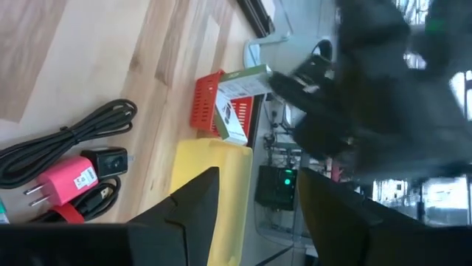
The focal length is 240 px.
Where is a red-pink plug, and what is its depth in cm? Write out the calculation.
Position in the image: (69, 178)
Opposite edges: (50, 167), (70, 200)
Size in the image = √((70 − 50)² + (200 − 167)²) = 39 px
Real size ≈ 3.7 cm
Distance = focal length × real size ÷ size in the image = 240 × 3.7 ÷ 39 = 22.8 cm
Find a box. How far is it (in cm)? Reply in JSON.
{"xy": [243, 83], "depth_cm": 42.1}
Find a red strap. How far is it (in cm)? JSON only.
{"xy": [66, 210], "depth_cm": 23.5}
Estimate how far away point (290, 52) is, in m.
0.554
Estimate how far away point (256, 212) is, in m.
3.035
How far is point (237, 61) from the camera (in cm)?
58.3
